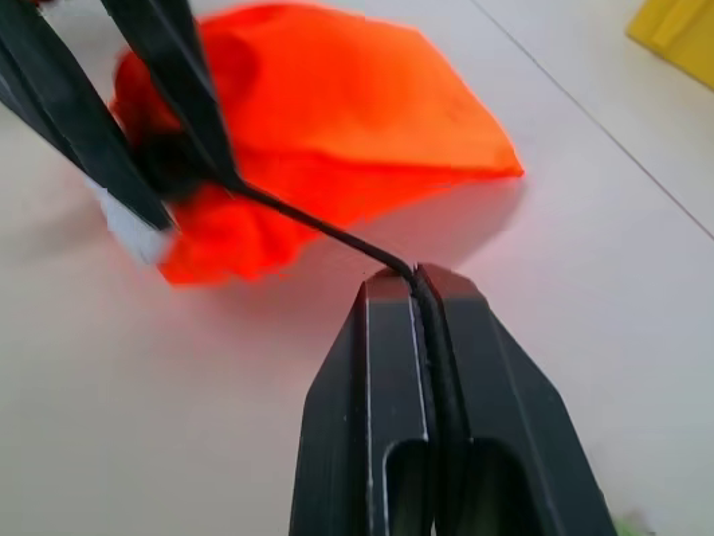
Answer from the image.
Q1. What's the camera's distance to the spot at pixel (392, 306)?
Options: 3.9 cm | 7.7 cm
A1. 7.7 cm

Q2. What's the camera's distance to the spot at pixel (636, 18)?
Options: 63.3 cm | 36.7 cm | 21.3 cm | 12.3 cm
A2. 36.7 cm

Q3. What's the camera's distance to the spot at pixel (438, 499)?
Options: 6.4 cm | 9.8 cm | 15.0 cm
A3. 6.4 cm

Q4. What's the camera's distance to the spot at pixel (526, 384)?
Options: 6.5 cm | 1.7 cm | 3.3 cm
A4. 6.5 cm

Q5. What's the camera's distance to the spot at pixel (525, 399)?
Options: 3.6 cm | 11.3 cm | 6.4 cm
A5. 6.4 cm

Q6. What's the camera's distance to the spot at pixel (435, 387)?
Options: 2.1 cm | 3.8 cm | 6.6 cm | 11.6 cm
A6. 6.6 cm

